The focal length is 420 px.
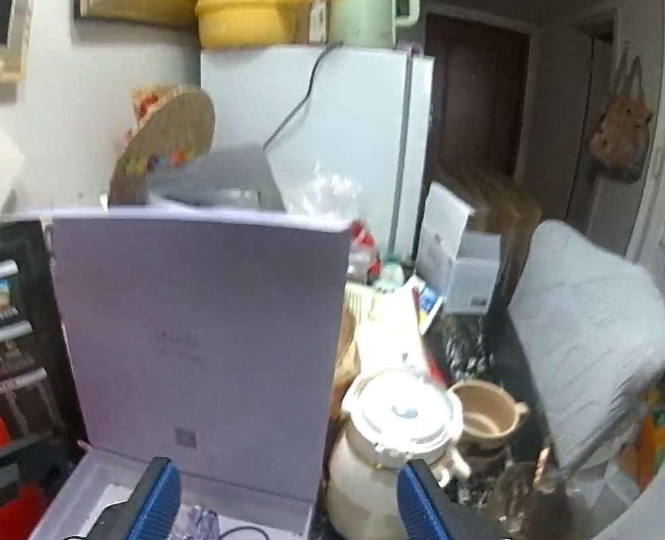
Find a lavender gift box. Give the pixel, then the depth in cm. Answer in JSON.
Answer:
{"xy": [54, 521], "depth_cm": 24.2}

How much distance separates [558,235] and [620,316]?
0.236 metres

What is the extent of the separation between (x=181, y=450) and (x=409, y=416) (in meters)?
0.185

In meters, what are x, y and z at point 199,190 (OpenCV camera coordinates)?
(-0.159, -0.103, 0.489)

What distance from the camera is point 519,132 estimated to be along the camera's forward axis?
3227mm

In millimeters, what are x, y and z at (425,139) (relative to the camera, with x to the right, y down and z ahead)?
(200, -284, 849)

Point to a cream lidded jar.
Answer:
[388,468]

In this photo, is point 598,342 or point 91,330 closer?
point 91,330

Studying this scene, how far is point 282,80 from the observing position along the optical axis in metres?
0.828

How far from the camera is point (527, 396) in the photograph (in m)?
0.535

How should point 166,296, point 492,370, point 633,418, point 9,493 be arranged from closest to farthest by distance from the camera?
point 9,493, point 166,296, point 633,418, point 492,370

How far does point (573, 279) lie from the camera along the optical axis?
615mm

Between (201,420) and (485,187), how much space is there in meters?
1.093

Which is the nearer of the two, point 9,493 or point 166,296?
point 9,493

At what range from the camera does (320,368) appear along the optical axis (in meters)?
0.257

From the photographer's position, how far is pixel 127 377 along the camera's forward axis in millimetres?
283

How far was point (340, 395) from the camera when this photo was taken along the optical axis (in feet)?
0.997

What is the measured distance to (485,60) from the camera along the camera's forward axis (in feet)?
10.097

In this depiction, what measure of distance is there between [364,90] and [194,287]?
70.9cm
